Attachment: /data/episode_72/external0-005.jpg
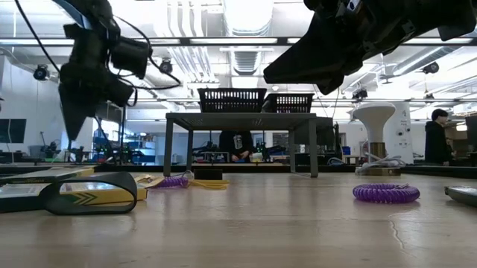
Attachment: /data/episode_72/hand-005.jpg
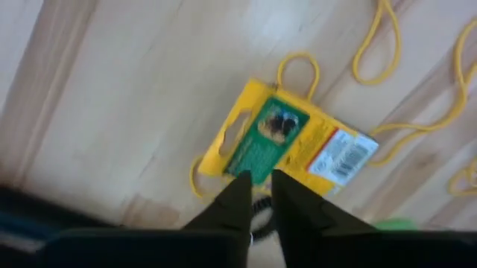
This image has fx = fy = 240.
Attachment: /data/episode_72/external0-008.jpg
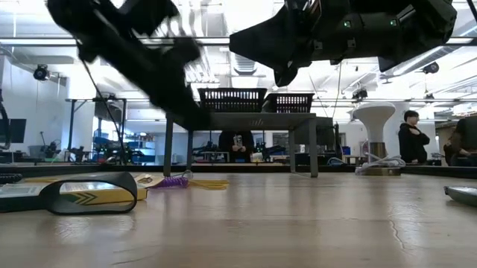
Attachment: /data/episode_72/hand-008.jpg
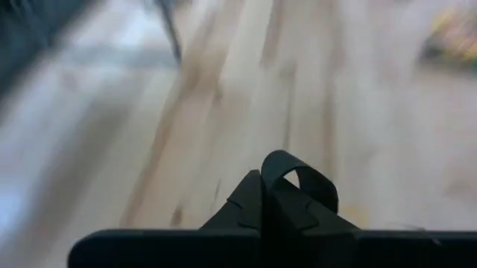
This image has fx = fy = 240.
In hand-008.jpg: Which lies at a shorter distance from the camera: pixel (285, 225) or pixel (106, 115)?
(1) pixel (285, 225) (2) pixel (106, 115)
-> (1) pixel (285, 225)
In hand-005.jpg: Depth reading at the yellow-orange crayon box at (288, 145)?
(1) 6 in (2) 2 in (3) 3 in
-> (1) 6 in
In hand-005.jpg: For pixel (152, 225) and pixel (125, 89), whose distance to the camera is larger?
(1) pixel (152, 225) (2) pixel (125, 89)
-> (1) pixel (152, 225)
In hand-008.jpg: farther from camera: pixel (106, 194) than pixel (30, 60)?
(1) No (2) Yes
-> (1) No
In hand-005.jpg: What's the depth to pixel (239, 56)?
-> 6 in
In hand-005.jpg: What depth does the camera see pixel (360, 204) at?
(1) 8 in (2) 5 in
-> (1) 8 in
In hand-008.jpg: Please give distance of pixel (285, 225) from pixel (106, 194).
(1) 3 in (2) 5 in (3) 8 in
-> (3) 8 in
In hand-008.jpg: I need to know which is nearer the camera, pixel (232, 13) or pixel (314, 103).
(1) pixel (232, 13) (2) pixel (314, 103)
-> (2) pixel (314, 103)
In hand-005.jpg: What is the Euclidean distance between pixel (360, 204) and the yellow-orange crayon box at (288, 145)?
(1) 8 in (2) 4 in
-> (2) 4 in
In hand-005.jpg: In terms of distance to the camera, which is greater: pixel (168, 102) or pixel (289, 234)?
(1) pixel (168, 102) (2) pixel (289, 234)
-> (1) pixel (168, 102)
